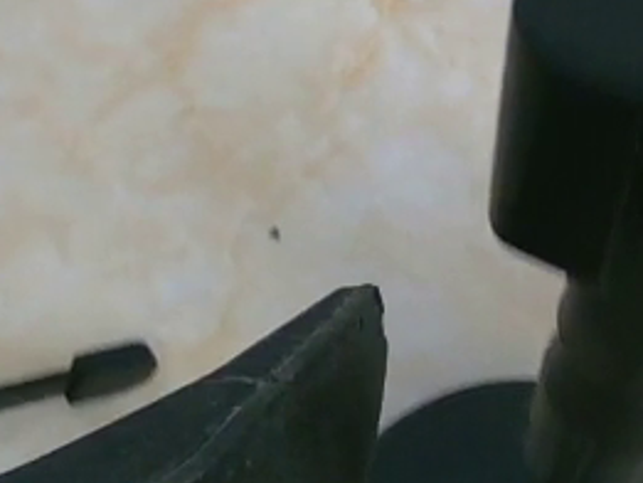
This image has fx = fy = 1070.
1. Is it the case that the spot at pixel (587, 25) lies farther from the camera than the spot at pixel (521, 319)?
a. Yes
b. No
b
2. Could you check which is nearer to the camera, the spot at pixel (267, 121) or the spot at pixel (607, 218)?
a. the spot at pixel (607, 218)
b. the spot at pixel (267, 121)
a
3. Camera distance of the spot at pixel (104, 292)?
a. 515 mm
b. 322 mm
b
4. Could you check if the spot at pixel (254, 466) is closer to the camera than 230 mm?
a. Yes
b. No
a
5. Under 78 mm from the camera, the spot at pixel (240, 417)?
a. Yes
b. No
b
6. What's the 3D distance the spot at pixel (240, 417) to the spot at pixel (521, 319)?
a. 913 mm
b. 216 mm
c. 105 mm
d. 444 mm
b
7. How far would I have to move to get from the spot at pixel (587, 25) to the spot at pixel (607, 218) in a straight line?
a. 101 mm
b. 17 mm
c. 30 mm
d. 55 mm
b
